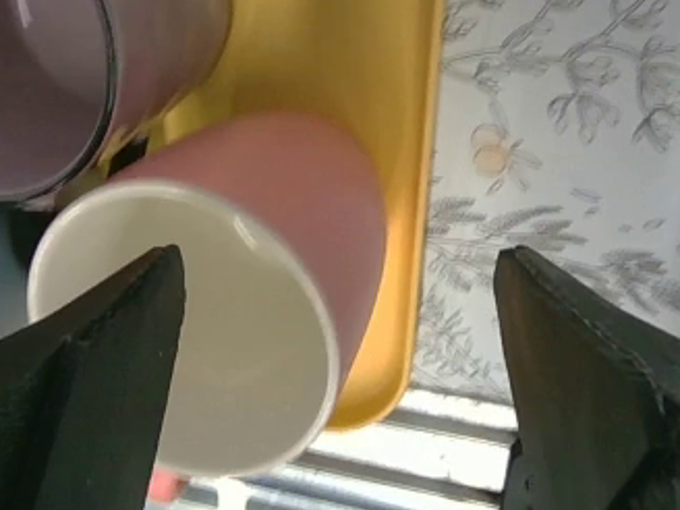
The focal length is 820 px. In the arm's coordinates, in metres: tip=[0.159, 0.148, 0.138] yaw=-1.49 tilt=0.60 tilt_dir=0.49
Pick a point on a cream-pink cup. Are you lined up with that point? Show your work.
Cream-pink cup: at (268, 206)
Spot straight below the gripper: (450, 96)
Error right in the image ≈ -0.026 m
Error up in the image ≈ -0.004 m
Image right, in the arm's axes = (cos(yaw), sin(yaw)) = (cos(-1.49), sin(-1.49)) = (0.081, -0.997)
Image up, in the arm's axes = (-sin(yaw), cos(yaw)) = (0.997, 0.081)
Move = error right × image right + error up × image up = -0.026 × (0.081, -0.997) + (-0.004) × (0.997, 0.081) = (-0.006, 0.026) m
New position = tip + move = (0.159, 0.148) + (-0.006, 0.026) = (0.153, 0.174) m
Length of the move = √((-0.006)² + 0.026²) = 0.027 m
Lined up (within 0.02 m)? 0.027 ≥ 0.02, so no
